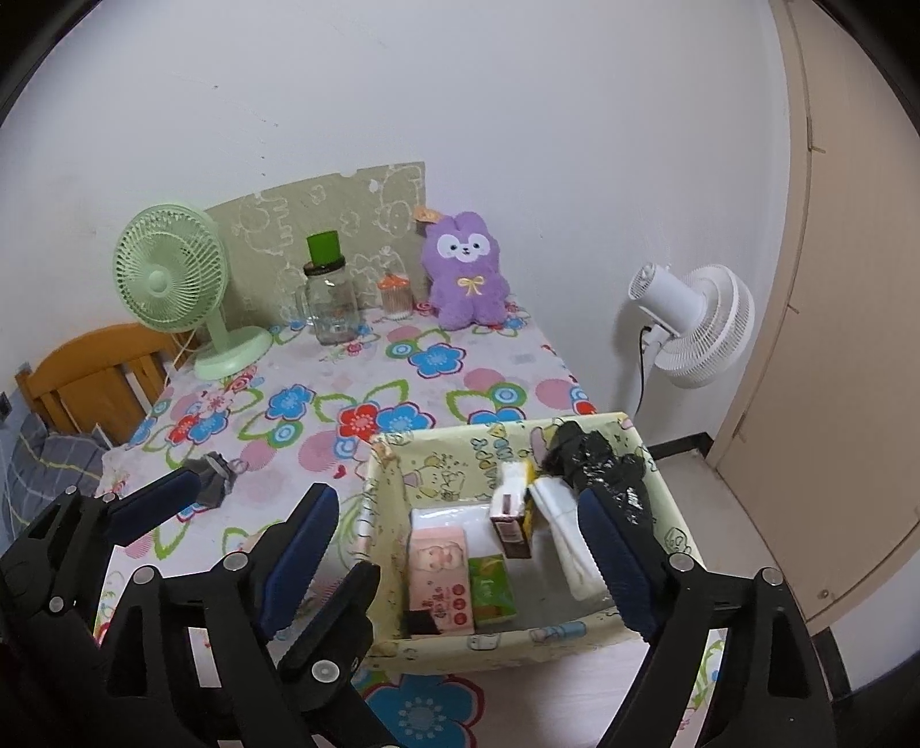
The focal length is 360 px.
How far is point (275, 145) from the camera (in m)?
0.464
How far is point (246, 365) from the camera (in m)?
0.546
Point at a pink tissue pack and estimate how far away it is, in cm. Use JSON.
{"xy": [440, 570], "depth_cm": 22.4}
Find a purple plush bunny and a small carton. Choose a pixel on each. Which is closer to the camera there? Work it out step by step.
Purple plush bunny: pixel (466, 271), depth: about 56.0 cm
Small carton: pixel (509, 518), depth: about 21.4 cm
Comparison: 21.4 < 56.0
Closer to the camera: small carton
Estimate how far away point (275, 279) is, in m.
0.623
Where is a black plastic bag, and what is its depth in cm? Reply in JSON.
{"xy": [598, 461], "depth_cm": 20.5}
